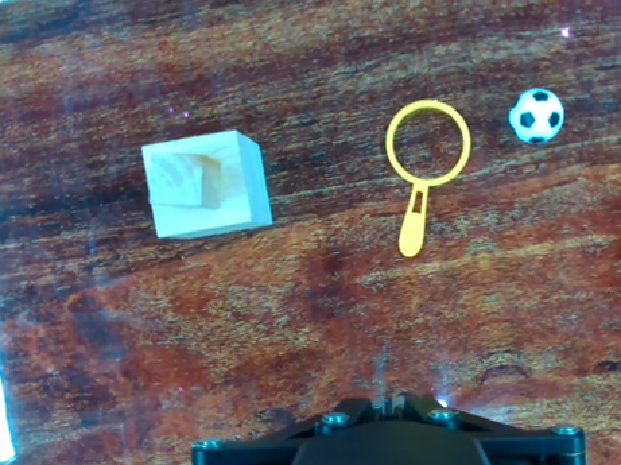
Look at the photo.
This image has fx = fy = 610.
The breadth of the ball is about 0.035 m.
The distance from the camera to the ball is 0.387 m.
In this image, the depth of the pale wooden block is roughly 0.348 m.
